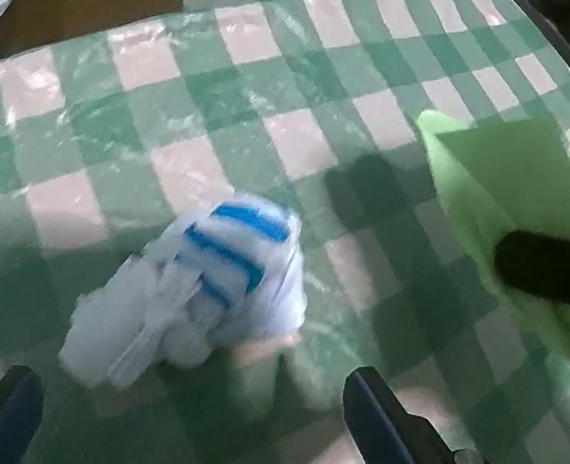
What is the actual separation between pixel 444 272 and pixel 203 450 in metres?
0.146

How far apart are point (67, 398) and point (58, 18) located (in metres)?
0.370

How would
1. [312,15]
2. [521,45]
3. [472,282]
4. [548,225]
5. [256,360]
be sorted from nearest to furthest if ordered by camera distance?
[548,225]
[256,360]
[472,282]
[312,15]
[521,45]

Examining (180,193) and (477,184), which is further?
(180,193)

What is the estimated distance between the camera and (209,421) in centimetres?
15.5

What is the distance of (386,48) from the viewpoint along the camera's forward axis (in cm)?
25.9

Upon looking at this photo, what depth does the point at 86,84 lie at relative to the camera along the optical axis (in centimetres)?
18.3

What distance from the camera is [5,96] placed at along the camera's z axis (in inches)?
6.53

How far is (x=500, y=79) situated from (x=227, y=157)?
0.232 meters

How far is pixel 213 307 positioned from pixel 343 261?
8.4 cm

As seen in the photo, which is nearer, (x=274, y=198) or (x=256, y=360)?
(x=256, y=360)

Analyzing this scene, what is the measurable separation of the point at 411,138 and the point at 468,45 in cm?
12.3

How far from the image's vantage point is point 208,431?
153mm

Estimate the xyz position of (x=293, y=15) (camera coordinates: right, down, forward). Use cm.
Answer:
(1.0, -12.7, 23.4)

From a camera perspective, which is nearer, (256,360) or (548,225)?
(548,225)

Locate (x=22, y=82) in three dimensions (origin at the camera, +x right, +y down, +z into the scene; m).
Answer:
(-0.122, -0.075, 0.170)

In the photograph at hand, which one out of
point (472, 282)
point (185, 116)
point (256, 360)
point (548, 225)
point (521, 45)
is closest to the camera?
point (548, 225)

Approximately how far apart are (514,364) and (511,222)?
122mm

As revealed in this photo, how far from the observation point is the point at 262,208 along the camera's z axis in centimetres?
14.4

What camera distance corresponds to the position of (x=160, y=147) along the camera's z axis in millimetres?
190

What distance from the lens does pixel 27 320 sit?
0.475 ft

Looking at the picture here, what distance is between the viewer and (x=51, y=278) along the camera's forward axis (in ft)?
0.508

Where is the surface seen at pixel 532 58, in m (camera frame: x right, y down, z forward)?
(0.220, -0.146, 0.307)
